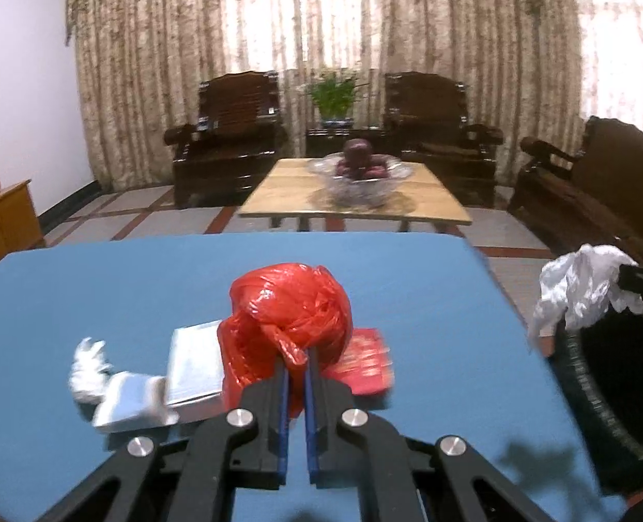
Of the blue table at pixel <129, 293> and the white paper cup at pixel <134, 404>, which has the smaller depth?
white paper cup

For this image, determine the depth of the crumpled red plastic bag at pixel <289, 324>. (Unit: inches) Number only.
5

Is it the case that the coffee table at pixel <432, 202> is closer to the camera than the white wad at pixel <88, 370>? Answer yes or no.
No

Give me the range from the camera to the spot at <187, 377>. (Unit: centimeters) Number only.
28

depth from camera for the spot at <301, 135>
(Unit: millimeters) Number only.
2764

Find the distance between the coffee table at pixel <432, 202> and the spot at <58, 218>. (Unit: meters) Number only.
3.25

